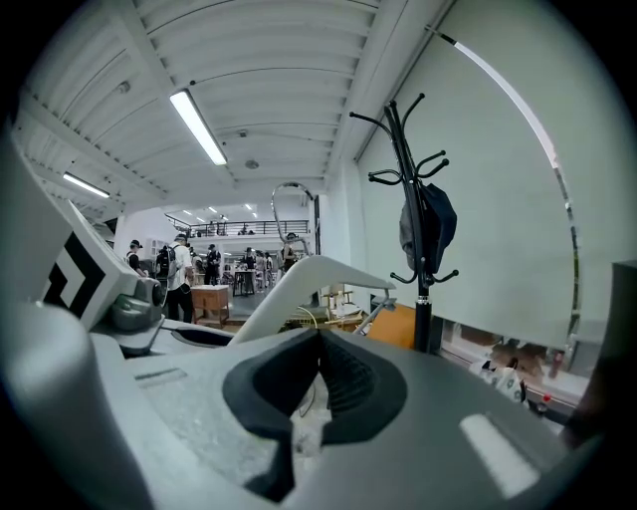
Query: Which has the larger depth value, pixel <341, 236> or pixel <288, 303>?
1: pixel <288, 303>
2: pixel <341, 236>
Result: 2
Query: Is pixel <386, 152> in front of pixel <336, 162>, as seen from the camera?
1: Yes
2: No
Result: 1
Query: Estimate the distance from the camera to pixel <236, 174>.
1: 7.23 m
2: 4.31 m
3: 2.57 m
4: 1.54 m
Result: 3
